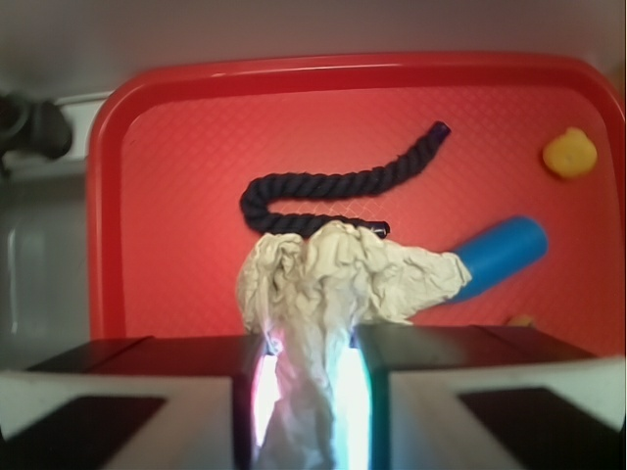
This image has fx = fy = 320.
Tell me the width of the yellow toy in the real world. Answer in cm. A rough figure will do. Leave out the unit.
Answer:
3
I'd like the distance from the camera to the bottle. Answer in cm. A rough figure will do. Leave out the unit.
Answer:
21
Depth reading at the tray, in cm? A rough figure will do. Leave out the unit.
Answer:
24
